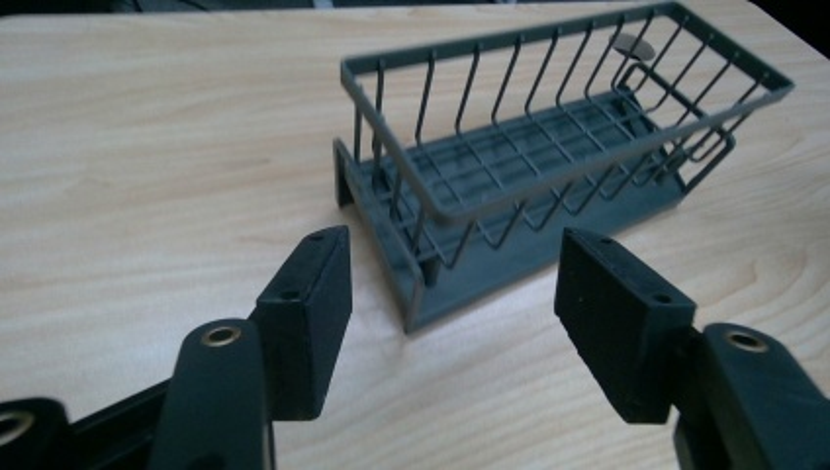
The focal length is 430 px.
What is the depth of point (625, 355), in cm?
7.5
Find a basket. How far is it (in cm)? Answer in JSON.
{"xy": [541, 130], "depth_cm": 27.8}
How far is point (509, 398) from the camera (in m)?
0.218
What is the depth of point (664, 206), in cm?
29.6
